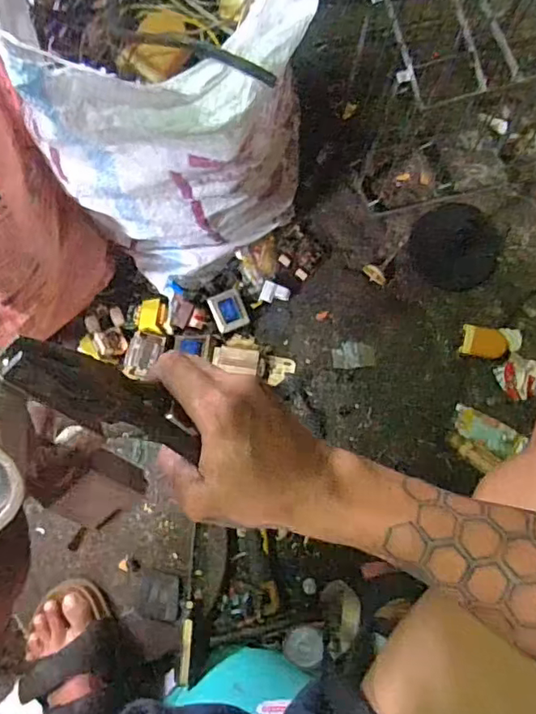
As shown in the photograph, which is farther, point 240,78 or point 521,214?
point 521,214

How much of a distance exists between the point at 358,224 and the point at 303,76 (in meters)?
0.211

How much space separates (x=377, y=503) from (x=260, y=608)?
0.418 meters

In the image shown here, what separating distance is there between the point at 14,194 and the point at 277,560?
0.491m

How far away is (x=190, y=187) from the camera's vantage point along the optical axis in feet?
1.587

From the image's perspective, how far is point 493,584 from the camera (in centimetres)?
27.5

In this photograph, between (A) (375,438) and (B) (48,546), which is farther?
(A) (375,438)

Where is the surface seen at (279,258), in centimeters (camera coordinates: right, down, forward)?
(1.6, -13.5, 76.6)

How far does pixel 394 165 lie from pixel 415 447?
0.388m

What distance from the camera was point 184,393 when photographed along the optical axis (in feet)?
0.936

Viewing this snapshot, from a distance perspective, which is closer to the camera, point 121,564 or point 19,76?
point 19,76

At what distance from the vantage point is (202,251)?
27.66 inches

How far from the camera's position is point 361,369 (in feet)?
2.419

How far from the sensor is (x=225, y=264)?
75.6 cm

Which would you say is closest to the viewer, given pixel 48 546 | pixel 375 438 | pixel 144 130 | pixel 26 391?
pixel 26 391

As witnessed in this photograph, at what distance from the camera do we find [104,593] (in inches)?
25.40

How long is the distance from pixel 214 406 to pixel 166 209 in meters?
0.327

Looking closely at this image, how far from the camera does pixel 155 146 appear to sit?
401mm

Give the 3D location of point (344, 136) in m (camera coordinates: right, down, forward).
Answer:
(0.106, -0.307, 0.774)

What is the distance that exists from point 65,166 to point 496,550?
17.52 inches

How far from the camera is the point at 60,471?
263 mm

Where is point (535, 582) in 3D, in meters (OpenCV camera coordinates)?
(0.129, 0.109, 0.268)

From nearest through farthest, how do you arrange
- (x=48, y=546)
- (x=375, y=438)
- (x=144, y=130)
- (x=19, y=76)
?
1. (x=19, y=76)
2. (x=144, y=130)
3. (x=48, y=546)
4. (x=375, y=438)
